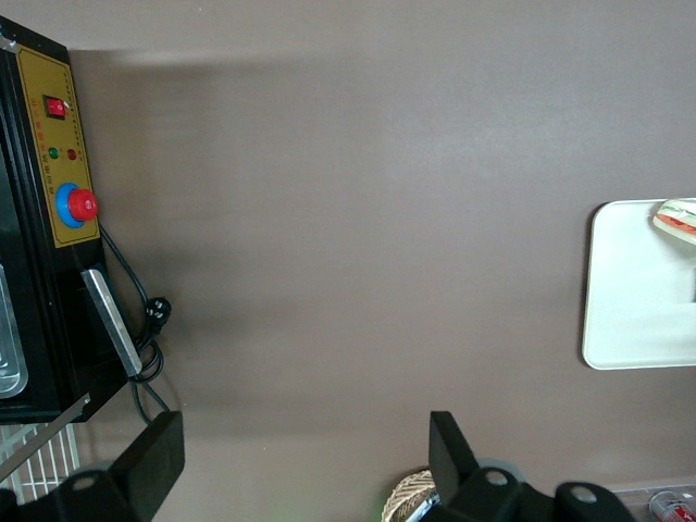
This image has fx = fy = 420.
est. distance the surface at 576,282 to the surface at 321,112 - 44.6 cm.
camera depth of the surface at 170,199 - 58.6 cm.
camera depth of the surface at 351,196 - 59.3 cm.
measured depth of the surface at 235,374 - 64.5 cm.
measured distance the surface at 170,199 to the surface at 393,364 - 40.5 cm.
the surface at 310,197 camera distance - 59.1 cm.
